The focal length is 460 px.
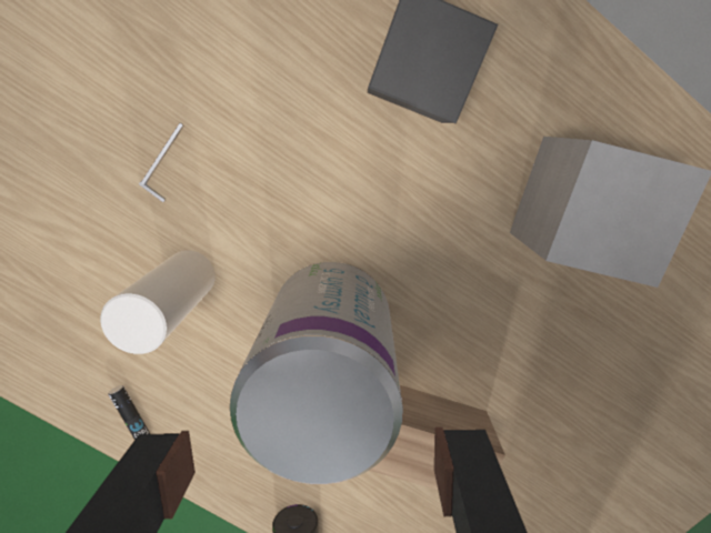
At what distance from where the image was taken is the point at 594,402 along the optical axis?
31.3 centimetres

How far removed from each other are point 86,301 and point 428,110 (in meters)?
0.244

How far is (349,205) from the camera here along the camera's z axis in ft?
0.900

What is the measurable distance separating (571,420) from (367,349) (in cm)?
20.8

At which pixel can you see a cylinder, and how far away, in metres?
(157, 302), 0.216 metres

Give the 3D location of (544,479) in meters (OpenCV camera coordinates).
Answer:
(0.138, 0.155, 0.333)

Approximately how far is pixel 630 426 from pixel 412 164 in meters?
0.239

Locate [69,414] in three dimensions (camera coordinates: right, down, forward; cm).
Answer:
(-20.2, 10.5, 32.3)

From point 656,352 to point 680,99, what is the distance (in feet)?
0.517

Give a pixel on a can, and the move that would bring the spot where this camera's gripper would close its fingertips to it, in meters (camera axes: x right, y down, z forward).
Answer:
(320, 379), offset (-0.002, -0.007, 0.054)

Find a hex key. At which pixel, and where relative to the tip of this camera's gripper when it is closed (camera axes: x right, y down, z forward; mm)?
(158, 162), offset (-103, -113, 135)

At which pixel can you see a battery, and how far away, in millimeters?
(128, 411), 310 millimeters

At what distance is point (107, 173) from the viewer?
271 millimetres

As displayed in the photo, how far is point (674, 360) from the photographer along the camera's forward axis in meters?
0.302

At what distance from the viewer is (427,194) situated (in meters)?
0.271

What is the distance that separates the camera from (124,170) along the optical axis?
0.886ft

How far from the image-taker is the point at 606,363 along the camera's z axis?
0.303 metres

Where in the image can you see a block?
(419,435)

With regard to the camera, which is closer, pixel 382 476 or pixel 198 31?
pixel 198 31

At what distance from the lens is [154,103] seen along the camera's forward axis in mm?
258

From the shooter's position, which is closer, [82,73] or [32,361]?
[82,73]

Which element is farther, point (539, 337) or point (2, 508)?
point (2, 508)
